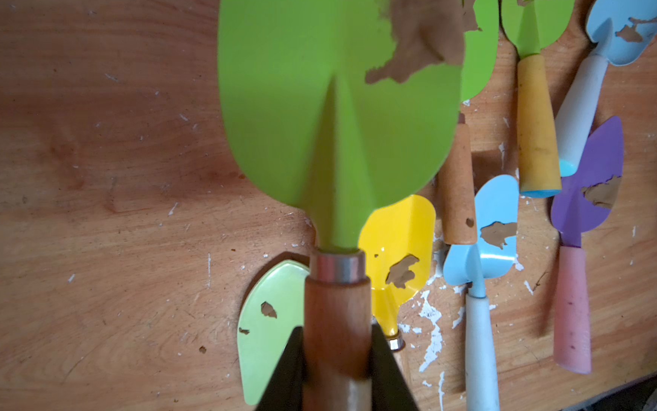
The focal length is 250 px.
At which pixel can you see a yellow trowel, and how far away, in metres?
(397, 243), 0.191 metres

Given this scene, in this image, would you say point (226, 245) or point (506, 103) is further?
point (506, 103)

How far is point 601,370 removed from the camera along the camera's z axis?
0.292 m

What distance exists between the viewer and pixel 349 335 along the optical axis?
7.0cm

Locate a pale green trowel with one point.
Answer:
(269, 330)

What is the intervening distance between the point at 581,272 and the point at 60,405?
1.330ft

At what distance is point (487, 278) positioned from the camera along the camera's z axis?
0.221 m

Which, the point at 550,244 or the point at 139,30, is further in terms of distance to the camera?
the point at 550,244

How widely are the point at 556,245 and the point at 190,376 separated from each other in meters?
0.332

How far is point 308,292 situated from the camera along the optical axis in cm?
7.5

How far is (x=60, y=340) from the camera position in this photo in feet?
0.511

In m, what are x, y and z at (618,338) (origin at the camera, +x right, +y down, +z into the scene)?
(0.334, 0.144, 0.291)

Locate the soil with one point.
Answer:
[417, 36]

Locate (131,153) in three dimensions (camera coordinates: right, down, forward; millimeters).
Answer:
(-115, -29, 148)

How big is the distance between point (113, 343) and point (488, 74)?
1.027ft

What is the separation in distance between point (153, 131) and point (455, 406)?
327 millimetres

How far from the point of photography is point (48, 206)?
0.143 metres

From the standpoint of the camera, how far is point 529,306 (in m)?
0.248

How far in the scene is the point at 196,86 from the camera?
0.493ft
